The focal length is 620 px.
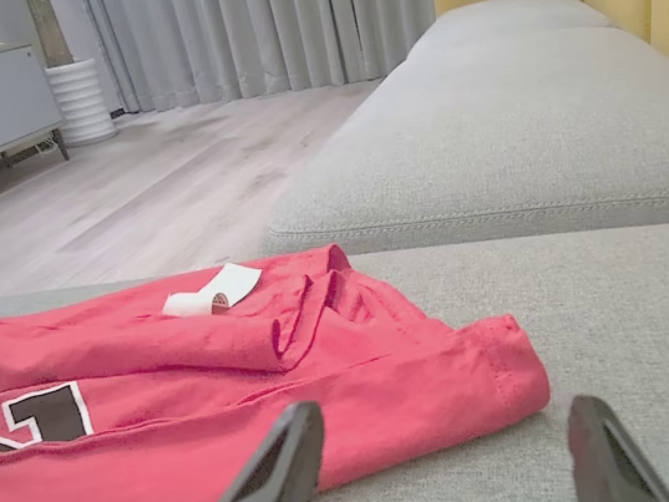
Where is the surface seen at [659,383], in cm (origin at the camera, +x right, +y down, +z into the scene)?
(11.9, 4.7, 20.7)

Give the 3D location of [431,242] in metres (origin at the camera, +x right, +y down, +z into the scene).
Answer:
(0.089, -0.008, 0.568)

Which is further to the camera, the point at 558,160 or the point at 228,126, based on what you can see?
the point at 228,126

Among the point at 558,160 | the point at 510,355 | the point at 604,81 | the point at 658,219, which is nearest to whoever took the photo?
the point at 510,355

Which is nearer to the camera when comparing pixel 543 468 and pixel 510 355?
pixel 543 468

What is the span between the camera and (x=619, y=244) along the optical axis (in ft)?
1.127

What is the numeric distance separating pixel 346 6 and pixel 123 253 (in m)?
2.285

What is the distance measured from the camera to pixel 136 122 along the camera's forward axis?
145.31 inches

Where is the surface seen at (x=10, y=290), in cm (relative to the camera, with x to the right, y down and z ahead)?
(-77.3, 10.6, 162.3)

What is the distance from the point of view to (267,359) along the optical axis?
0.832 feet

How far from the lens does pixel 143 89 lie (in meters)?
3.942

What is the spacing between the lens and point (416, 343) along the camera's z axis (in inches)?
9.45

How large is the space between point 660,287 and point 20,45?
3042mm

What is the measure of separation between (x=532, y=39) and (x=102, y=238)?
1.255 meters

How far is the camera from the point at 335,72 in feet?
11.949

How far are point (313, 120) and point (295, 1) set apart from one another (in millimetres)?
1032

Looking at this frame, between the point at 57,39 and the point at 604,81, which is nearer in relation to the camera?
the point at 604,81

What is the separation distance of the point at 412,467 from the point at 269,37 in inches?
145.33

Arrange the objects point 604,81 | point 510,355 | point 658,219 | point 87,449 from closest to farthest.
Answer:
point 510,355
point 87,449
point 658,219
point 604,81

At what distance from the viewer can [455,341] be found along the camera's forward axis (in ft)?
0.707

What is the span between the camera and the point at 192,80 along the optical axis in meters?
3.860

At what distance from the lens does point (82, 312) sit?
13.76 inches

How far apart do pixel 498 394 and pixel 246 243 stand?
1.419 m
